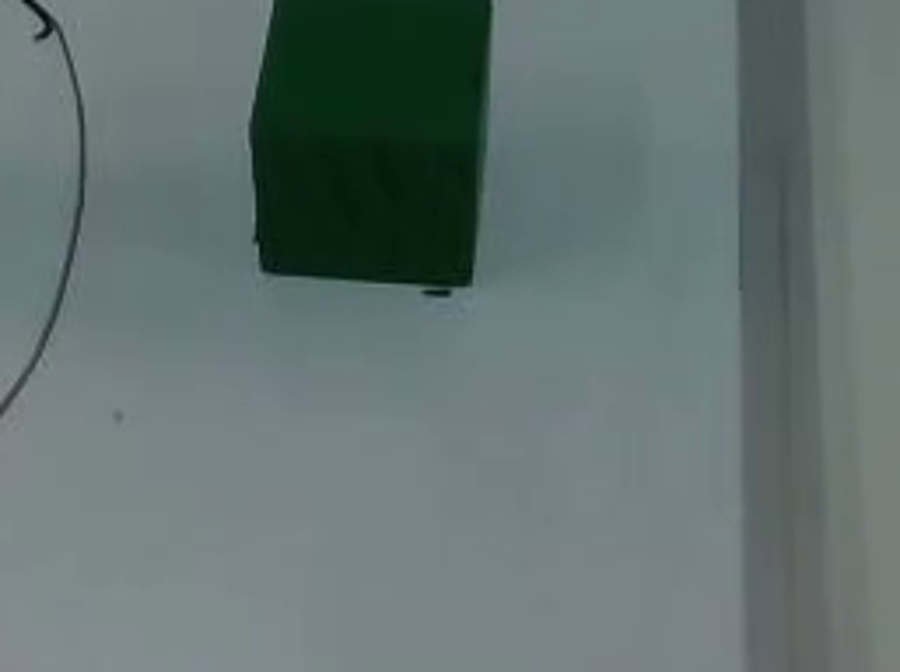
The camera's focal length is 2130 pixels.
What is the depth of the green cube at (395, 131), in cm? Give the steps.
True size: about 4.9 cm
Edges: (254, 122), (484, 137)
Size in the image = sqrt((484 - 254)^2 + (137 - 122)^2) = 230 px
Distance from the camera = focal length * true size / size in the image = 2130 * 4.9 / 230 = 45.4 cm
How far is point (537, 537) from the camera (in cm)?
44.0
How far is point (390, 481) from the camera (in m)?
0.450
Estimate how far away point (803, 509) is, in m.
0.443
